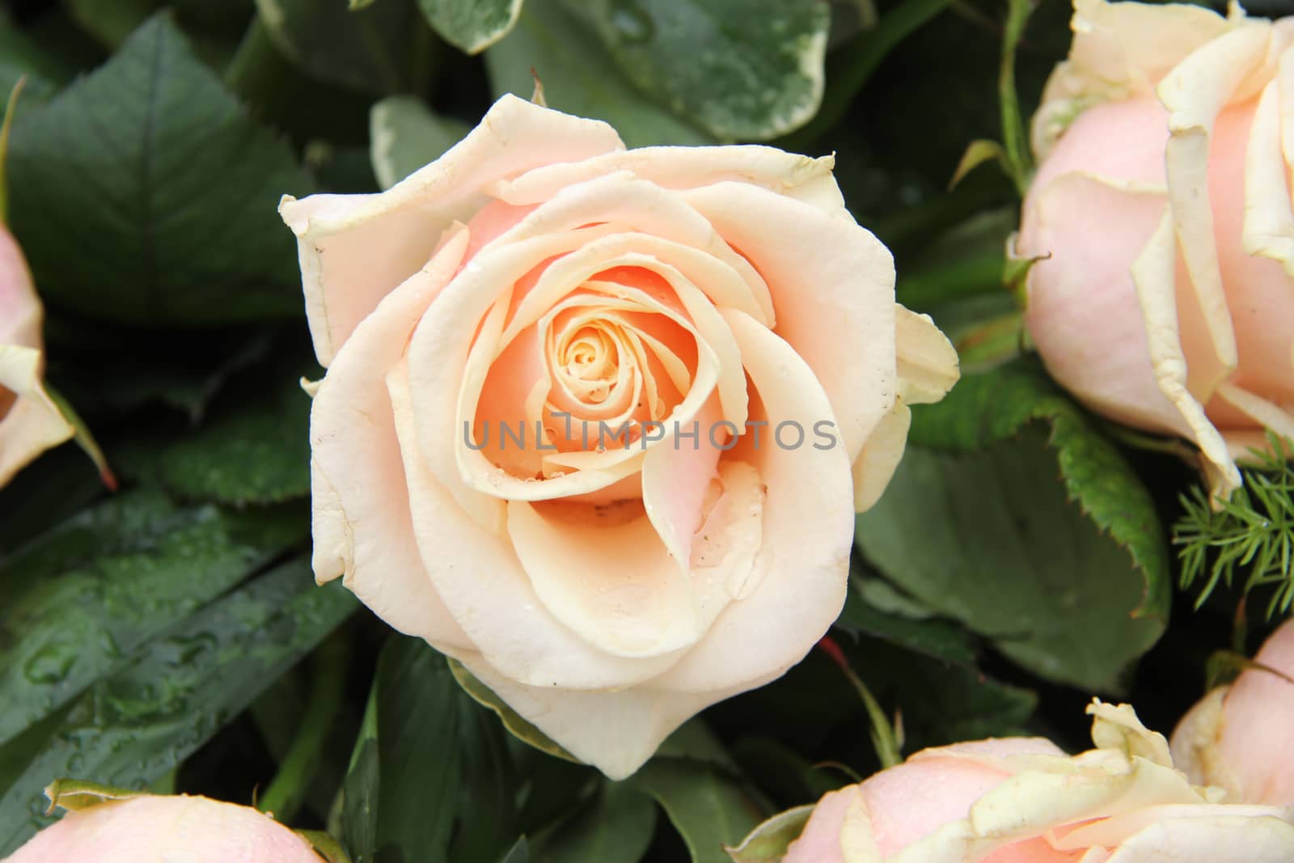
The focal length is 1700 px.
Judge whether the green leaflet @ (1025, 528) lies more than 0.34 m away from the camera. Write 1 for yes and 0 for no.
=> 0
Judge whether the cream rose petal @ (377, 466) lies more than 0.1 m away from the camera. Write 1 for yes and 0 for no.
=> 1
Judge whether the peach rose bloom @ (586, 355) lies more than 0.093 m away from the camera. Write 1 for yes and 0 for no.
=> 1
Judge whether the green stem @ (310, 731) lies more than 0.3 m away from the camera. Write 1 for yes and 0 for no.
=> 0
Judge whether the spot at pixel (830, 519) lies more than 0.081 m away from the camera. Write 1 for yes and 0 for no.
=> 1
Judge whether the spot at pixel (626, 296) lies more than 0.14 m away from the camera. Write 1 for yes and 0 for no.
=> 1
